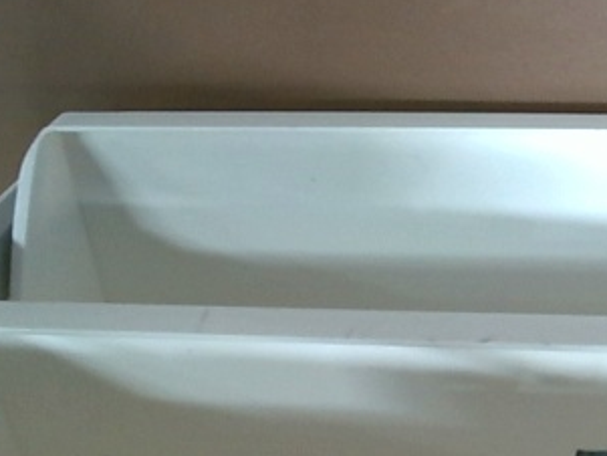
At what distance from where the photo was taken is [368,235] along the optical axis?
0.846ft

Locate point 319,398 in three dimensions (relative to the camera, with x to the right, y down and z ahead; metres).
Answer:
(0.005, 0.043, 0.205)

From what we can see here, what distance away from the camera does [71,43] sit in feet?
0.860

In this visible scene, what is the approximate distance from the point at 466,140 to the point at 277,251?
0.248 feet

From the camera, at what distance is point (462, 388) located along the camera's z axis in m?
0.195

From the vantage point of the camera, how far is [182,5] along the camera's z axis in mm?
246

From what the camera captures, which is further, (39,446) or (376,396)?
(39,446)

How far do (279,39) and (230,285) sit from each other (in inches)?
3.38

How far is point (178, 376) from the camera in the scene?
0.688 ft

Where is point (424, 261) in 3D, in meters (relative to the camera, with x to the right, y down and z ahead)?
(0.041, 0.011, 0.259)

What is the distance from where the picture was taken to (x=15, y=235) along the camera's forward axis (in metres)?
0.249

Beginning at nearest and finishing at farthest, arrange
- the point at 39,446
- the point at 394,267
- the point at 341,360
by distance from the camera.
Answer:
the point at 341,360 → the point at 39,446 → the point at 394,267

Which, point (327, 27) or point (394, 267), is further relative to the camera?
point (394, 267)

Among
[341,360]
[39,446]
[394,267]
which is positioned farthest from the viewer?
[394,267]

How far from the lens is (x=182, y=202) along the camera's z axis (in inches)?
10.36

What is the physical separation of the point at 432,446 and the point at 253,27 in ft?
0.447

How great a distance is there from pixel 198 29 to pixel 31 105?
69 mm

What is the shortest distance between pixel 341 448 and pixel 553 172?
10.2 cm

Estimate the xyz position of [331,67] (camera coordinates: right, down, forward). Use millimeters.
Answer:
(9, -51, 249)

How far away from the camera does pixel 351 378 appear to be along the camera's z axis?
7.86 inches

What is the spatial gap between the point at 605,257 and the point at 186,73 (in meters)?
0.150

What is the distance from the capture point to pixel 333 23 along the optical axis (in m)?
0.240

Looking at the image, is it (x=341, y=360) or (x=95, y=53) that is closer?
(x=341, y=360)
